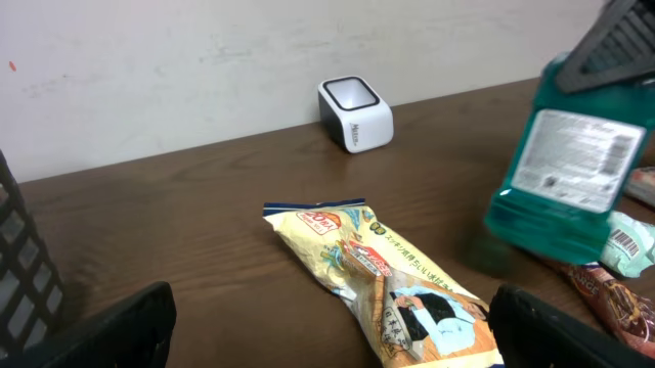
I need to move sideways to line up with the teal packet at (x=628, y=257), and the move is 0.26 meters to the right.
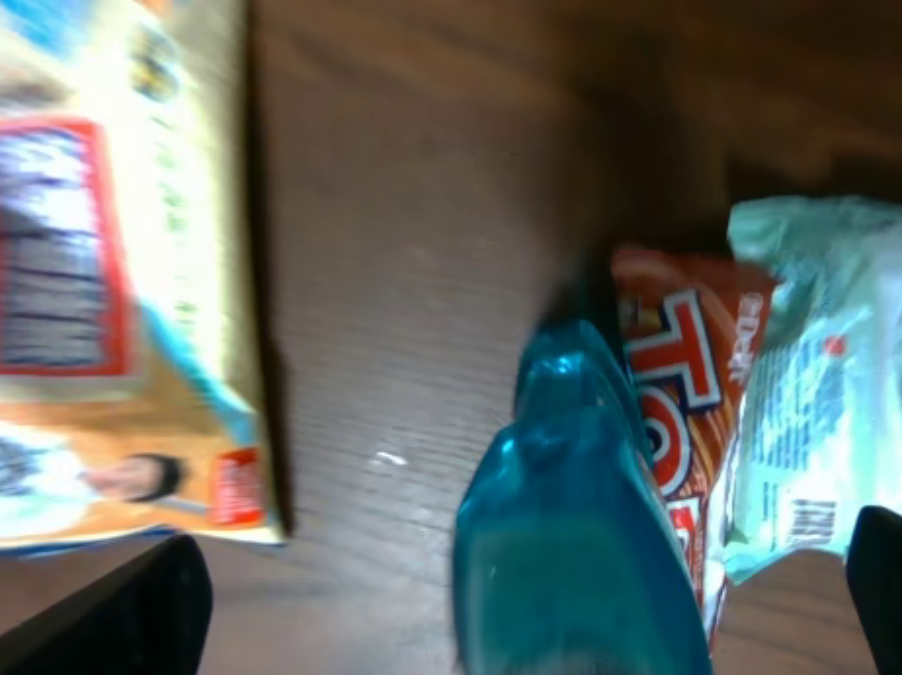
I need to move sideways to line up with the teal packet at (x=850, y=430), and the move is 0.10 meters to the right.
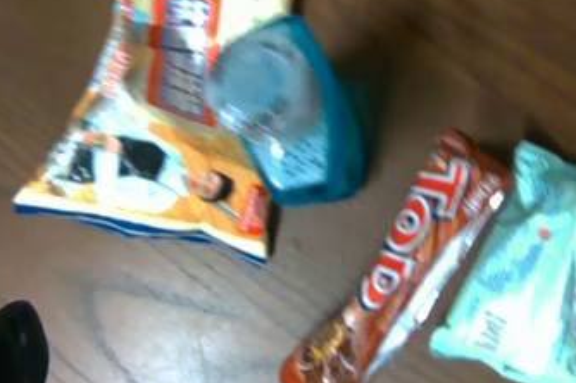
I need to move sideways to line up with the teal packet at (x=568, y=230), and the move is 0.13 meters to the right.
